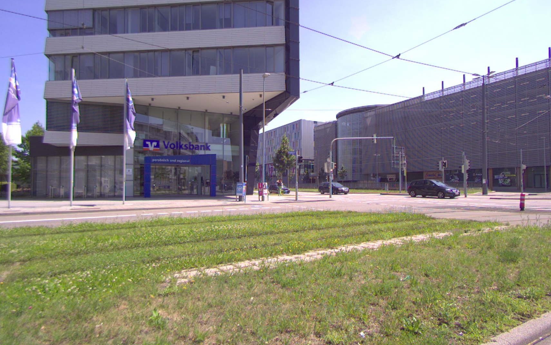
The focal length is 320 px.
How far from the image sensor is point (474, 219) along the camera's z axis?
10.3m

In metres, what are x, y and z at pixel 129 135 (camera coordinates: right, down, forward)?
(-8.05, -1.95, 17.67)

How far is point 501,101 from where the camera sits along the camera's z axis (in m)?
64.0

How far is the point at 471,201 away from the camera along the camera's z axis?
67.2ft

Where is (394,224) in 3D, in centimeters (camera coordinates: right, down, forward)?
(360, 152, 951)

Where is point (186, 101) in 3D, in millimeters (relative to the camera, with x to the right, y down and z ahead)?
(-8159, -6240, 29400)

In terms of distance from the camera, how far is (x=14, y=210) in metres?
13.8

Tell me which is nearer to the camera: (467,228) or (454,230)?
(454,230)

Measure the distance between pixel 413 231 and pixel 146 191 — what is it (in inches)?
963

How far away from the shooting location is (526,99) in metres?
60.3

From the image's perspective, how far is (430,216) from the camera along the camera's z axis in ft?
39.8

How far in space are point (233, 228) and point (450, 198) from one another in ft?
67.6

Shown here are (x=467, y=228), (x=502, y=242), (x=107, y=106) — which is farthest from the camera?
(x=107, y=106)

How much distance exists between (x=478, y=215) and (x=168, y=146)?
1045 inches

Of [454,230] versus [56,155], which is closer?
[454,230]

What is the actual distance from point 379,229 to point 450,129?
76079mm

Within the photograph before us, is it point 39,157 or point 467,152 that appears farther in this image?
point 467,152

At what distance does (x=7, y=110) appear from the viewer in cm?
1515

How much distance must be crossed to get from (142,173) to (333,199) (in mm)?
16717

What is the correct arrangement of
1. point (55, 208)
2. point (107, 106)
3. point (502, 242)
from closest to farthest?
point (502, 242)
point (55, 208)
point (107, 106)

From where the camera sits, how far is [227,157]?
127 feet

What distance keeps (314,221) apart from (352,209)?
213 inches

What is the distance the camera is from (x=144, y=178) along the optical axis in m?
27.8
